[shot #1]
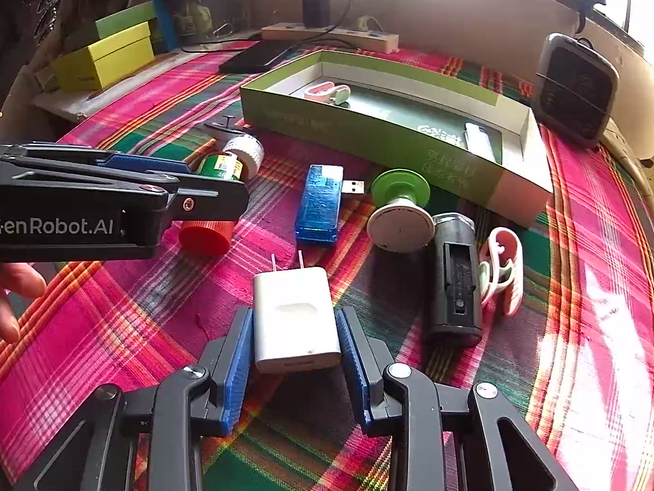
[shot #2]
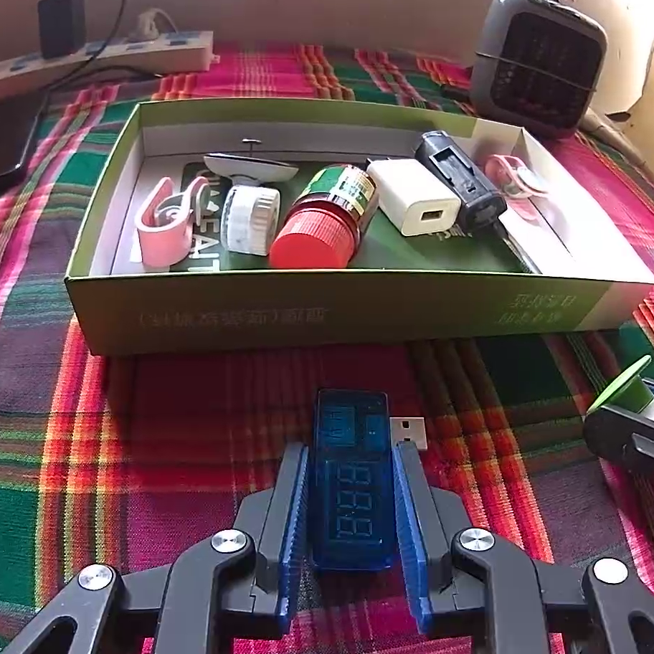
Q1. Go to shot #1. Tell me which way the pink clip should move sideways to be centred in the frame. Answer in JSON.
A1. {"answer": "left"}

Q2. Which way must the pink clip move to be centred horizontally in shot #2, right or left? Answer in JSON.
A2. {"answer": "right"}

